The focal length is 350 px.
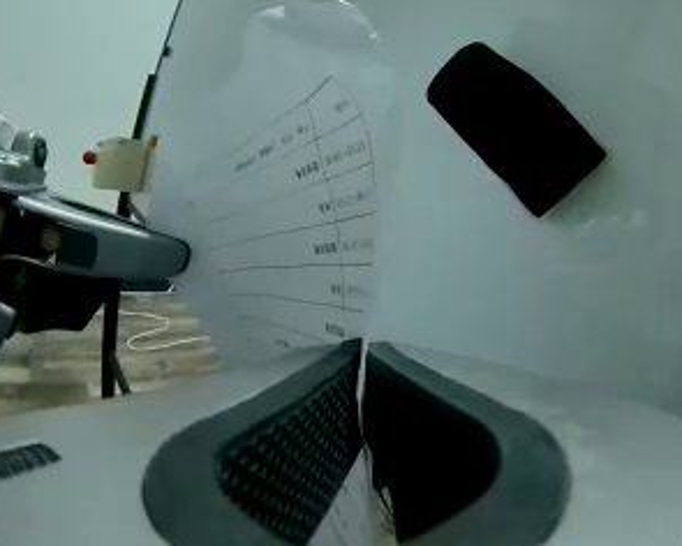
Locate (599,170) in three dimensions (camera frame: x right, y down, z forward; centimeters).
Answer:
(14.3, -4.9, 15.8)

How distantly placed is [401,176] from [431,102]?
6.1 cm

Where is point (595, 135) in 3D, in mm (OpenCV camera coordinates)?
(143, -69, 156)

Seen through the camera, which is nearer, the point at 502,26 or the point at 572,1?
the point at 572,1

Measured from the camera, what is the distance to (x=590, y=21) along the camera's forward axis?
14.4cm

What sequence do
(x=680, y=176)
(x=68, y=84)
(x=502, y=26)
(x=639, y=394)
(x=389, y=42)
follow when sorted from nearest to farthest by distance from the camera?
(x=680, y=176), (x=639, y=394), (x=502, y=26), (x=389, y=42), (x=68, y=84)

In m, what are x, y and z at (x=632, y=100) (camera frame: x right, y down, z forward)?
(0.162, -0.084, 0.139)

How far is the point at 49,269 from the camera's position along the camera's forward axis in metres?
0.177

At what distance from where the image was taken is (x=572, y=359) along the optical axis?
18.0cm

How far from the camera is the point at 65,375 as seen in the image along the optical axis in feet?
3.953

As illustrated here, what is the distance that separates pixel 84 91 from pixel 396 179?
6.554ft

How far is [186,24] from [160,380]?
131.5cm

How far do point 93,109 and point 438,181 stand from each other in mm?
2030

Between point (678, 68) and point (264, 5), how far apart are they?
477mm

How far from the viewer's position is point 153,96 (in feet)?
2.264

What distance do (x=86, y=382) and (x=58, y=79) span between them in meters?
1.426

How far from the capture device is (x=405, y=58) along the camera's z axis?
0.237m

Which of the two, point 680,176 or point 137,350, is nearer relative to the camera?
point 680,176

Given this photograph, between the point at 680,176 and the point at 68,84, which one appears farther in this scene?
the point at 68,84

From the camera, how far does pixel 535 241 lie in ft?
0.618

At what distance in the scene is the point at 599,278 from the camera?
0.544ft

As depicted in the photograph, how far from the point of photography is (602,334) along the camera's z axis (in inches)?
6.60

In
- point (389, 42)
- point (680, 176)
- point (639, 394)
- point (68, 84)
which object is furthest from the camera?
point (68, 84)
